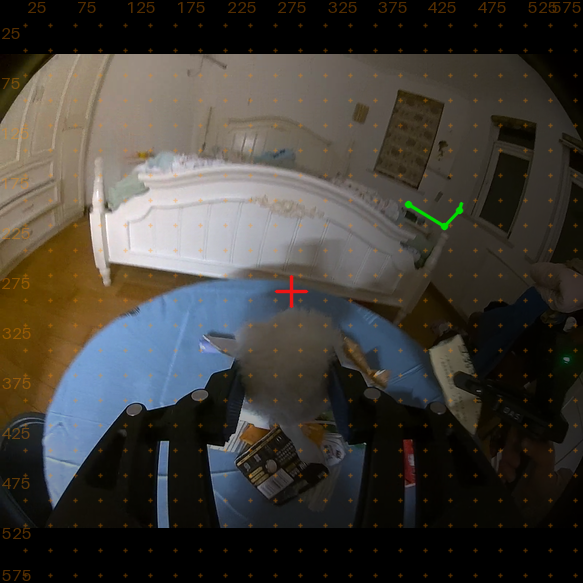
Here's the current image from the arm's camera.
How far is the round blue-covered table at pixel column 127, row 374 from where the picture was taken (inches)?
7.0
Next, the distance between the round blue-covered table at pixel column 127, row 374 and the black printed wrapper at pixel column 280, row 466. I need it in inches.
6.7
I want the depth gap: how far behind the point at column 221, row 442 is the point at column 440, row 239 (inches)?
37.4
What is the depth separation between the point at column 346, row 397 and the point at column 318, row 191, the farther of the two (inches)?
28.9
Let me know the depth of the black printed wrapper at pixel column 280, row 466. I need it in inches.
5.7
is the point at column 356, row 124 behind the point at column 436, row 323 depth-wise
yes
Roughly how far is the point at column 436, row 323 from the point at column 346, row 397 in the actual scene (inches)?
73.9
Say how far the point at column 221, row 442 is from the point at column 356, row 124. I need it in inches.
120.9
